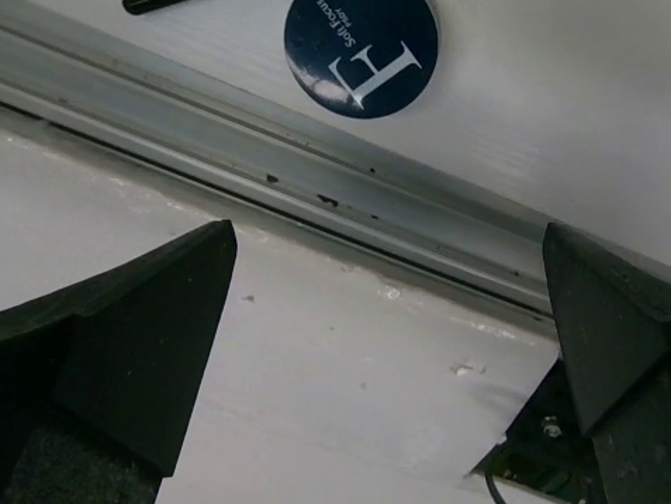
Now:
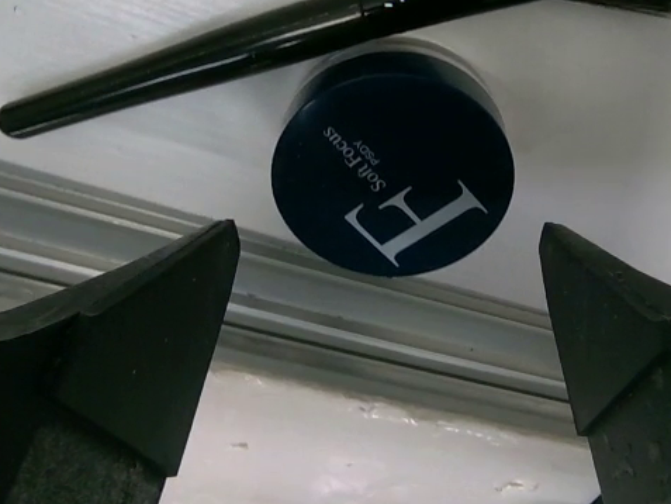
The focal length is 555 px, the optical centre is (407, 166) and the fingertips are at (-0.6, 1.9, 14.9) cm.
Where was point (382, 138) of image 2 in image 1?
[354, 7]
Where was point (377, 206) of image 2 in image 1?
[349, 58]
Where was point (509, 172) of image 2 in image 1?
[434, 38]
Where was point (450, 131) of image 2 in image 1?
[396, 5]
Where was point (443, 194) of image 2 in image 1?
[392, 52]
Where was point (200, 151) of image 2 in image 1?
[245, 32]
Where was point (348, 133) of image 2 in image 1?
[332, 2]
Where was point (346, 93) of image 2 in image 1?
out of view
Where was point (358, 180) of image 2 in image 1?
[337, 38]
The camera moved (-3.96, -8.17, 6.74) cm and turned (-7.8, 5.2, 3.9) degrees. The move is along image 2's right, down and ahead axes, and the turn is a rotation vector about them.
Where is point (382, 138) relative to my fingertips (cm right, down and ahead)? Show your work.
Same point in image 1: (354, 7)
Lens distortion: small
Without the rotation = (354, 7) rotated by (7.8, -5.2, -3.9) degrees = (284, -75)
Disparity in y = -75 - 138 = -213 px
Pixels from centre = -75 - 166 = -241 px
Depth = (focal length * move down - pixels from centre * move ahead) / disparity = (555 * (-8.17) - (-241) * 6.74) / (-213) = (-4534.35 - (-1624.34)) / (-213) = -2910.01 / (-213) = 13.7 cm
Right of the camera = (x - centre x) * depth / focal length = (382 - 407) * 13.7 / 555 = -0.6 cm
Down from the camera = (y - centre y) * depth / focal length = (138 - 166) * 13.7 / 555 = -0.7 cm
From the fingertips = (right, down, depth) - fingertips = (-0.6, -0.7, 13.7) - (-0.6, 1.9, 14.9) = (0.0, -2.6, -1.2) cm
If I closed now, would that point be between the fingertips? no
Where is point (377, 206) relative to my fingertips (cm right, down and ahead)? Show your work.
Same point in image 1: (349, 58)
Lens distortion: small
Without the rotation = (349, 58) rotated by (7.8, -5.2, -3.9) degrees = (284, -19)
Disparity in y = -19 - 206 = -225 px
Pixels from centre = -19 - 166 = -185 px
Depth = (focal length * move down - pixels from centre * move ahead) / disparity = (555 * (-8.17) - (-185) * 6.74) / (-225) = (-4534.35 - (-1246.9)) / (-225) = -3287.45 / (-225) = 14.6 cm
Right of the camera = (x - centre x) * depth / focal length = (377 - 407) * 14.6 / 555 = -0.8 cm
Down from the camera = (y - centre y) * depth / focal length = (206 - 166) * 14.6 / 555 = 1.1 cm
From the fingertips = (right, down, depth) - fingertips = (-0.8, 1.1, 14.6) - (-0.6, 1.9, 14.9) = (-0.2, -0.8, -0.3) cm
If I closed now, would that point be between the fingertips? yes
